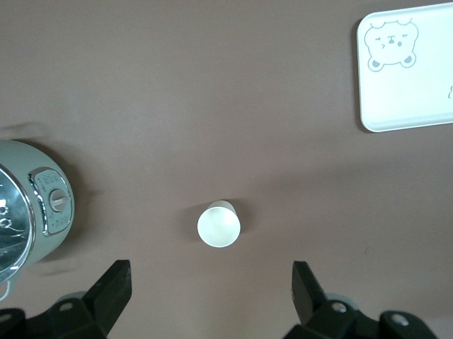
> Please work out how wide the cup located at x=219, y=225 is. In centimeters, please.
7.4cm
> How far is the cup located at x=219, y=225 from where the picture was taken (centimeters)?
48.6cm
